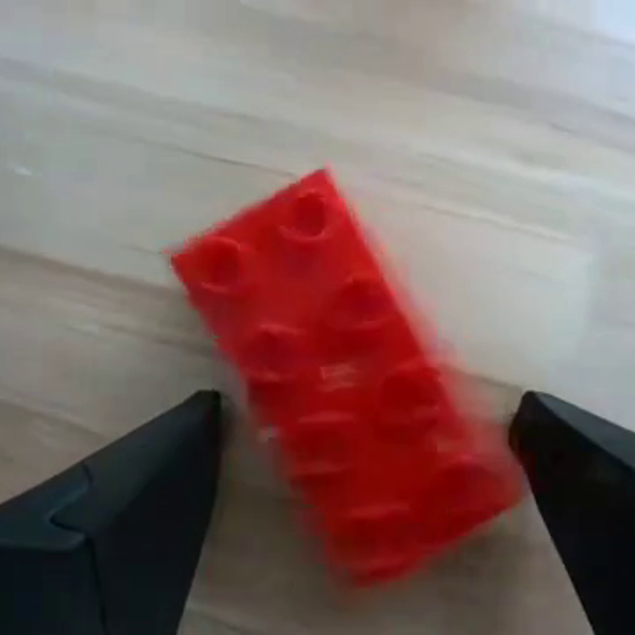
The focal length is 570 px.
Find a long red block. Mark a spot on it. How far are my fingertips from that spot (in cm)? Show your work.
Where the fingertips would meet: pixel (382, 422), depth ≈ 11.0 cm
Long red block: pixel (351, 420), depth ≈ 9.2 cm
Forward = object depth − fingertip depth = 9.2 − 11.0 = -1.8 cm
Right of the fingertips ≈ -0.6 cm
Down from the fingertips ≈ -0.3 cm
Straight-line distance = √(forward² + right² + down²) = √((-1.8)² + (-0.6)² + (-0.3)²) = 1.9 cm
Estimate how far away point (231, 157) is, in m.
0.117
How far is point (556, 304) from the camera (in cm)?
11.7
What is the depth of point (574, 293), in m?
0.117
